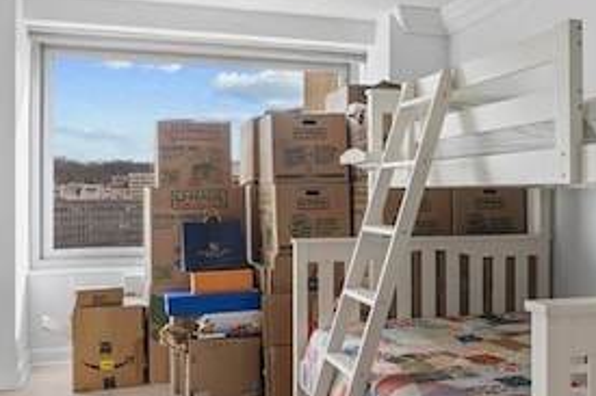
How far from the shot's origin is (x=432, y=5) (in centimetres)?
420

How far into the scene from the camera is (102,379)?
12.2 feet

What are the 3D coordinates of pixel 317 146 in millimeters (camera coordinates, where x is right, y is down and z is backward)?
(110, -294, -3595)

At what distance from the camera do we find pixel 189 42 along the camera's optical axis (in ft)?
14.9

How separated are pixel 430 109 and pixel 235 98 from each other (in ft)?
8.78

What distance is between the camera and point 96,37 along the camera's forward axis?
4.43 meters

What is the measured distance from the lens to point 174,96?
15.3 feet

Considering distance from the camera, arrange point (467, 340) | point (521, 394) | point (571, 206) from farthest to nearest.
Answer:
point (571, 206) → point (467, 340) → point (521, 394)

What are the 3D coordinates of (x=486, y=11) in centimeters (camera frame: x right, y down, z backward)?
(116, -115, -393)

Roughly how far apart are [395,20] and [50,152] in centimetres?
250

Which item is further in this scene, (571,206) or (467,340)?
(571,206)

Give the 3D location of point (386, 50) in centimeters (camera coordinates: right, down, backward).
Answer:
(60, -100, -433)

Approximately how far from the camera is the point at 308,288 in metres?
3.23

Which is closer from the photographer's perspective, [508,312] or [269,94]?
[508,312]

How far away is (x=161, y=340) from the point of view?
149 inches

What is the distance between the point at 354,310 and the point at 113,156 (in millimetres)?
2604

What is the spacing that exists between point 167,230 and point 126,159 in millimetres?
1014

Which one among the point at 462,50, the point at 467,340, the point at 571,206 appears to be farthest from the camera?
the point at 462,50

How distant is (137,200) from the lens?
4653 millimetres

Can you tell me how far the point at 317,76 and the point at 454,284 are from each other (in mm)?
2011

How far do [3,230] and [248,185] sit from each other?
4.67 ft

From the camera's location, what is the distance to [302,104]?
15.9ft

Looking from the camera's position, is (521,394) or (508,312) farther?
(508,312)
